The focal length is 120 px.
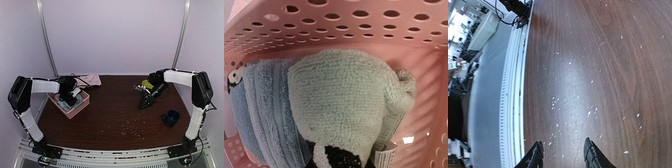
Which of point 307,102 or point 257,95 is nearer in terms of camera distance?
point 307,102

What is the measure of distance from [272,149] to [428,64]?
0.169 metres

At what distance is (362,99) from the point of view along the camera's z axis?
0.061 m

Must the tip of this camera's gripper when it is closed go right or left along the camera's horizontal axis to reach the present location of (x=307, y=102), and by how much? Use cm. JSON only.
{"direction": "left", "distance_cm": 1.8}

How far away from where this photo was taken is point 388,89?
0.219 ft

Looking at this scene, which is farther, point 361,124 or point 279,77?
point 279,77

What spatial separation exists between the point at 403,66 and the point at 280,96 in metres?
0.108

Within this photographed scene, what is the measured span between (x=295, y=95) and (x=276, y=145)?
0.066 m

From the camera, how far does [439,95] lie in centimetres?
8.3

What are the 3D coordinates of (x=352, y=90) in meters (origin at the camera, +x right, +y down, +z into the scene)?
(0.007, 0.001, 0.060)

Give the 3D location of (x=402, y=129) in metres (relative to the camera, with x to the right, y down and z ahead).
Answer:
(0.062, 0.041, 0.100)

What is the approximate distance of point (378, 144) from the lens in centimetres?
9.0

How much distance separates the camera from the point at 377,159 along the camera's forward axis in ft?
0.283

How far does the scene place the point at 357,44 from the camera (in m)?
0.102

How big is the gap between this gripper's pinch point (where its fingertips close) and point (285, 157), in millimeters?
56

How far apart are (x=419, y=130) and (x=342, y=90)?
0.096 meters

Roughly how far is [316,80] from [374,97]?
0.033 m

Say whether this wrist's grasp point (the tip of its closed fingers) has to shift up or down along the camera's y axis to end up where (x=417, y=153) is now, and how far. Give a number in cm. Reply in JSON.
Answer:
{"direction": "down", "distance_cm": 2.0}

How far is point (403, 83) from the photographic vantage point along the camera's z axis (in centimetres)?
8.1

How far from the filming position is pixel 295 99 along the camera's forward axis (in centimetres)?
6.8

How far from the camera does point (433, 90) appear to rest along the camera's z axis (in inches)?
3.36

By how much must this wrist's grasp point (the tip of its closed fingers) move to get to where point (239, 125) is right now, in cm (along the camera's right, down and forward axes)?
(-12.4, -0.7, 1.1)

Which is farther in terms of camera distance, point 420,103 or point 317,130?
point 420,103

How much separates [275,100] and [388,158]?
112 millimetres

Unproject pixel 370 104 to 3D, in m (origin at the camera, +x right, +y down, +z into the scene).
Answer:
(0.017, 0.009, 0.063)
